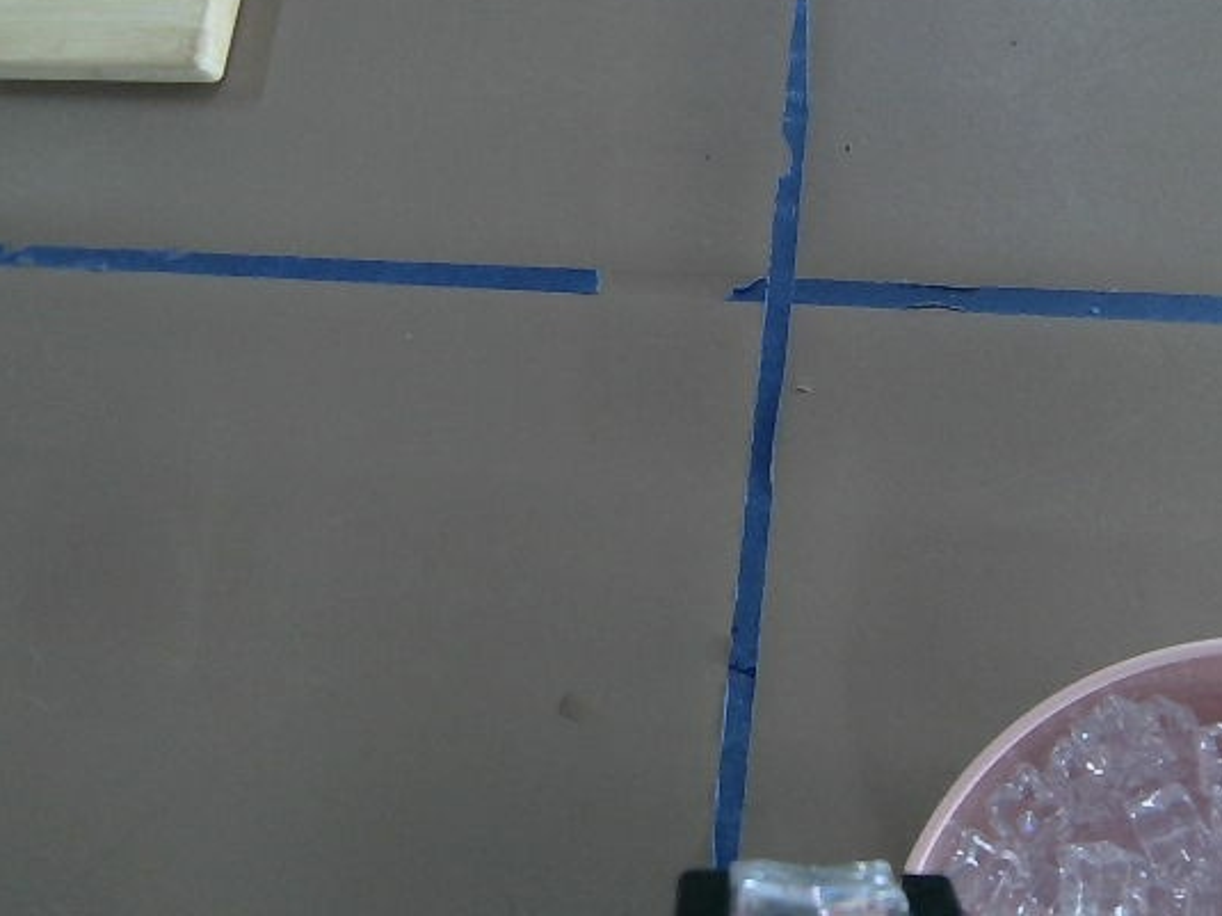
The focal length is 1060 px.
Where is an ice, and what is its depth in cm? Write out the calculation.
Pixel: (1102, 880)
Edges: (1060, 878), (1147, 878)
Apparent size = 1147 − 1060 = 87 px
True size ≈ 2.4 cm
Distance = focal length × true size / apparent size = 1060 × 2.4 / 87 = 29.2 cm
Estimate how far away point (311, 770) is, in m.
0.395
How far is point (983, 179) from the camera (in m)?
0.396
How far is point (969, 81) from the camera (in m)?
0.405
